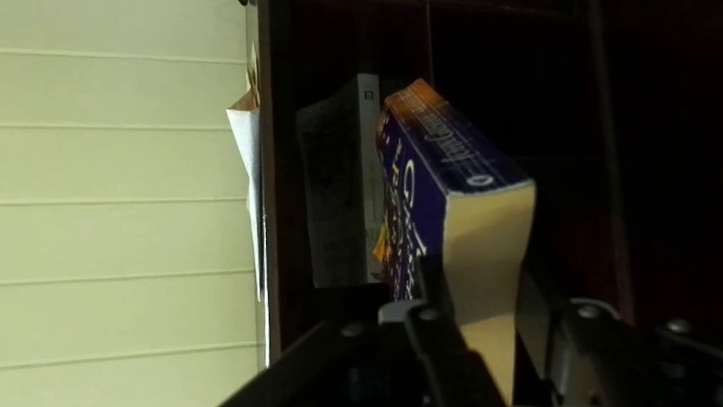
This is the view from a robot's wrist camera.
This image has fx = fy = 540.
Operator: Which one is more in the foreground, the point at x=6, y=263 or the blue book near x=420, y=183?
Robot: blue book near x=420, y=183
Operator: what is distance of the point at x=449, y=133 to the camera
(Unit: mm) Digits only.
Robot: 204
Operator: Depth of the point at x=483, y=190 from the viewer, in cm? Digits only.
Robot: 16
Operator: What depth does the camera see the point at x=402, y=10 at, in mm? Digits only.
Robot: 400
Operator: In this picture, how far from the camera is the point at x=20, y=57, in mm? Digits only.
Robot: 593
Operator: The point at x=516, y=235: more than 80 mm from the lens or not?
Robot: yep
